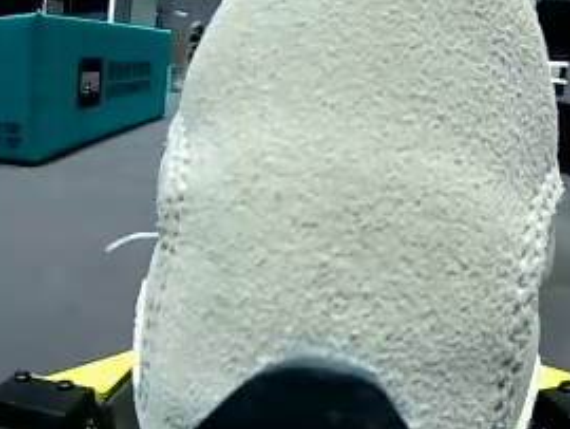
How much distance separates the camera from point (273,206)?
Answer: 62 mm
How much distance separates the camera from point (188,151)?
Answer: 68 mm
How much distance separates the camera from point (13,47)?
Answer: 342 mm
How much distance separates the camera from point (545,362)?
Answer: 153 mm
